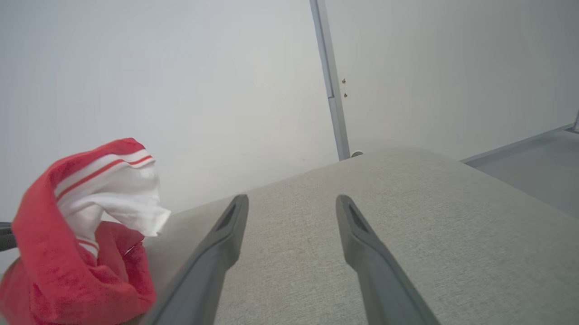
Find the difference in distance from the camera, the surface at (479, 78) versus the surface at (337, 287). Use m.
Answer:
Approximately 0.458 m.
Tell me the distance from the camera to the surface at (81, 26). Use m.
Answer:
Approximately 0.436 m.
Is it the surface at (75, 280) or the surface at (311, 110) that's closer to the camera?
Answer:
The surface at (75, 280).
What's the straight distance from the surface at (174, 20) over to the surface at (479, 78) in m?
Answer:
Approximately 0.859 m.
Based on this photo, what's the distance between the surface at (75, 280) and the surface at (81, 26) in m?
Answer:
Approximately 0.543 m.
